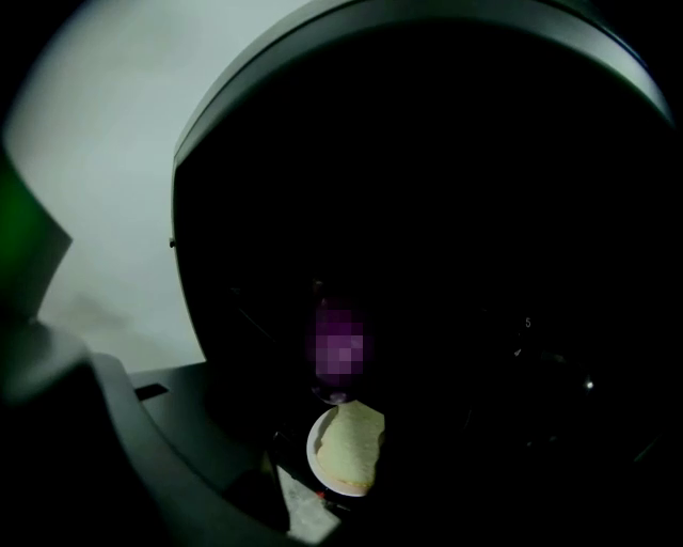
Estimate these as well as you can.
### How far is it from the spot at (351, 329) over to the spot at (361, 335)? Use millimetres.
8 mm.

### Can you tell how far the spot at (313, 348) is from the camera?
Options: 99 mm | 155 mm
99 mm

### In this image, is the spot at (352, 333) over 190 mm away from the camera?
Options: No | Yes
No

